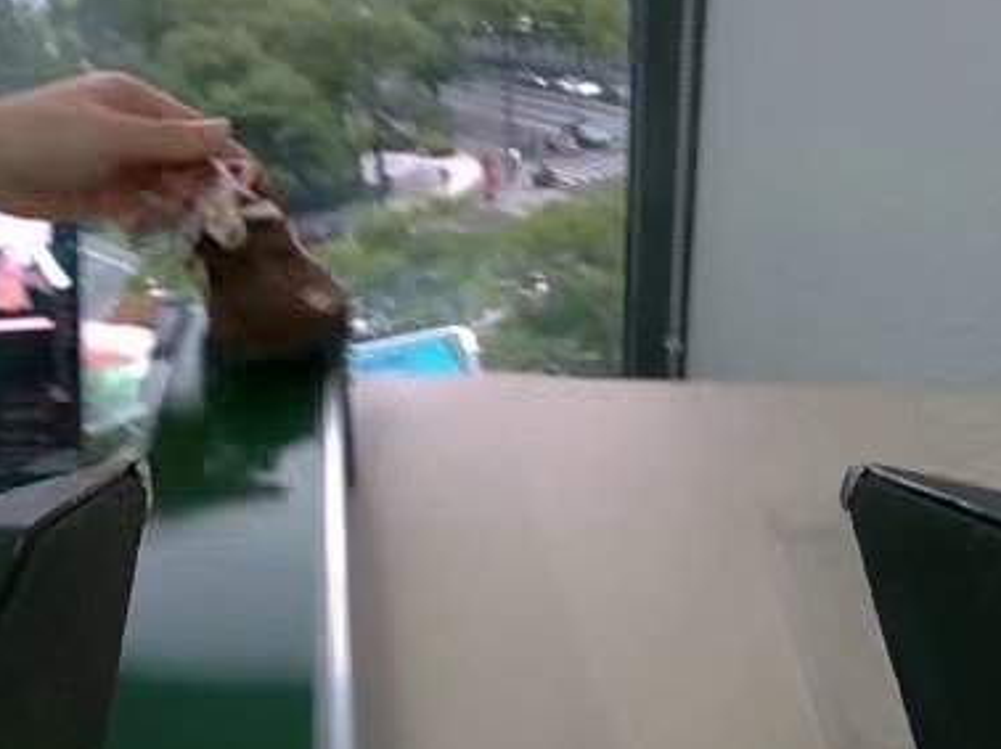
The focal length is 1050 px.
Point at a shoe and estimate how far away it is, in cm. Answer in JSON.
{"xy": [276, 305], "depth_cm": 53.3}
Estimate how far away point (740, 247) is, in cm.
86.2
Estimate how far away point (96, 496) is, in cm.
9.0
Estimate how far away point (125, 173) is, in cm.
51.0
